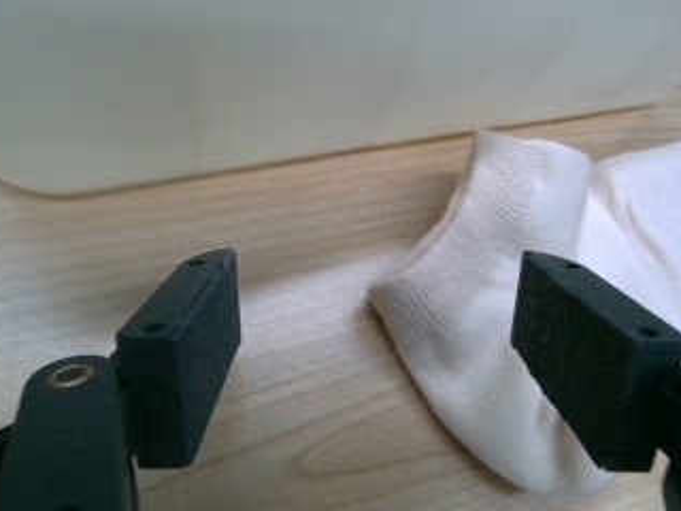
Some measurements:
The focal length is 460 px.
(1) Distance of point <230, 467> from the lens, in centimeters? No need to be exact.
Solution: 10
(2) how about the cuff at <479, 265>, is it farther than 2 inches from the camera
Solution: Yes
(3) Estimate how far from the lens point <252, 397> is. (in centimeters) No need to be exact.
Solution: 11
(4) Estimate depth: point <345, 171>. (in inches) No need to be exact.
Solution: 6
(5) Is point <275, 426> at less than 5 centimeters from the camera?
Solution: No
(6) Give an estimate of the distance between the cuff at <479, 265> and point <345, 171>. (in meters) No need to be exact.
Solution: 0.06
